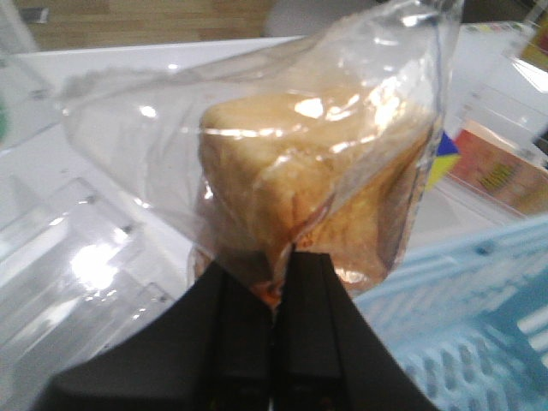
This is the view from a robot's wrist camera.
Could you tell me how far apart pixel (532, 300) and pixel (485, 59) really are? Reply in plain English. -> Close to 49.6cm.
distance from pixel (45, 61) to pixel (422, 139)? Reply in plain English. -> Close to 62.1cm.
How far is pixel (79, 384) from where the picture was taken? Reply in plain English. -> Around 6.2cm.
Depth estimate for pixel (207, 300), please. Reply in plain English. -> Roughly 8.9cm.
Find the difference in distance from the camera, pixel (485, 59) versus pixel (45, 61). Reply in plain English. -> It's 14.6cm deeper.
